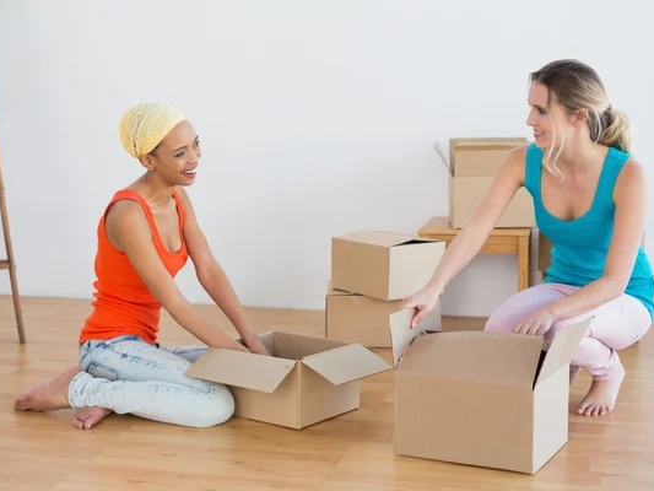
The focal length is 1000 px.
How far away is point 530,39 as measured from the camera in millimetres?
3668

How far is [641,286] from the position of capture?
264 centimetres

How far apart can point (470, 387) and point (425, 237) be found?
1414mm

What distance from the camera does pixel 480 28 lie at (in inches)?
146

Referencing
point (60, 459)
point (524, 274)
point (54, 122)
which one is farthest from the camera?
point (54, 122)

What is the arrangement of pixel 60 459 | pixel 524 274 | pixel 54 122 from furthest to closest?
pixel 54 122 → pixel 524 274 → pixel 60 459

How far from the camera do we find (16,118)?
4169 millimetres

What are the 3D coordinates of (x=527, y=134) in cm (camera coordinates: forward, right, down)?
(372, 75, -41)

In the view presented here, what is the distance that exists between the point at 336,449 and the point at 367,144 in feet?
5.64

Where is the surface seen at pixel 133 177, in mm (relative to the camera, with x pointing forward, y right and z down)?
(4095, -797, -280)

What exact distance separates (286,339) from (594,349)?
2.77 ft

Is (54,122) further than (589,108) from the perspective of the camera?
Yes

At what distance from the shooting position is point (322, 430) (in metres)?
2.51

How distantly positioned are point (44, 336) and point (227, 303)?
995 millimetres

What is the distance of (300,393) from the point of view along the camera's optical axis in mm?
2472

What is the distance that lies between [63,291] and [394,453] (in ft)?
7.53

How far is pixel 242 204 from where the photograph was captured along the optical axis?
4.00m

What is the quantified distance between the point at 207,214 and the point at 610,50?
5.46ft

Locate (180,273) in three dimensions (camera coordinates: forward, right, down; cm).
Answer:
(408, -60, 11)

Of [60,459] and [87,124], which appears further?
[87,124]

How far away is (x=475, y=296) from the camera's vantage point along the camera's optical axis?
3815 mm

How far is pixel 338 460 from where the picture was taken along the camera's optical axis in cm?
230

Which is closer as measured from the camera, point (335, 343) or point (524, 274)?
point (335, 343)
